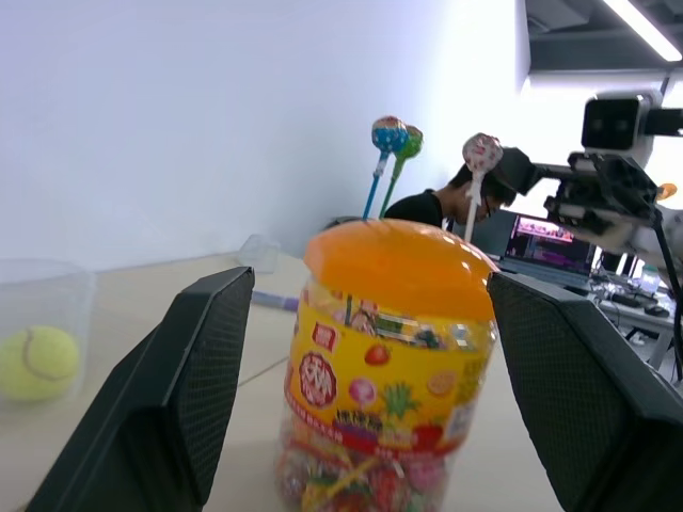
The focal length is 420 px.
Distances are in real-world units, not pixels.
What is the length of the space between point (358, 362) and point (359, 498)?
0.274 feet

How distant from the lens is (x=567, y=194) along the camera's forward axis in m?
0.370

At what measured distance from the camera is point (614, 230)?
0.363 meters

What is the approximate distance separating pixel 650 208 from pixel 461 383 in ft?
0.807

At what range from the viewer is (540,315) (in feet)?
0.255

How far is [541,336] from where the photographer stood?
7.6 cm

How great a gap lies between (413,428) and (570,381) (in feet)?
0.503

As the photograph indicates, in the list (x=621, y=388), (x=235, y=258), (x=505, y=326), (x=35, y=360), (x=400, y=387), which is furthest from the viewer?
(x=235, y=258)

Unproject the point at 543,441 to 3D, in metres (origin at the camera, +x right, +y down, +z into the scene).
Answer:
(0.037, 0.033, 0.076)

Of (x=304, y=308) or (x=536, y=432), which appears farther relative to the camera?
(x=304, y=308)

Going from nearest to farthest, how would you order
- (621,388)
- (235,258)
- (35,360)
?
(621,388)
(35,360)
(235,258)

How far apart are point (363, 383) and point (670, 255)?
0.302 meters

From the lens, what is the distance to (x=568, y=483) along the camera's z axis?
0.069 m

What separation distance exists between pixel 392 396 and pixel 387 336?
31 millimetres

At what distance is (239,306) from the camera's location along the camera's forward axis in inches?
3.67

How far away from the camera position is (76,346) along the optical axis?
359 millimetres

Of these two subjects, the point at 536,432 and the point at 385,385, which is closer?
the point at 536,432

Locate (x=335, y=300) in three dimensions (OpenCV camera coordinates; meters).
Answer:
(-0.003, 0.021, 0.205)

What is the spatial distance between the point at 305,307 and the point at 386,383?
0.186ft

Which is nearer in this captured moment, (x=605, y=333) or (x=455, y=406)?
(x=605, y=333)

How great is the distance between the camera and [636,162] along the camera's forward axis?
33.2cm

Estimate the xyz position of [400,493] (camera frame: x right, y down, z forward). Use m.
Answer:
(0.032, 0.127, 0.224)

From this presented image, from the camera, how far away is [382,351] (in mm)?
196
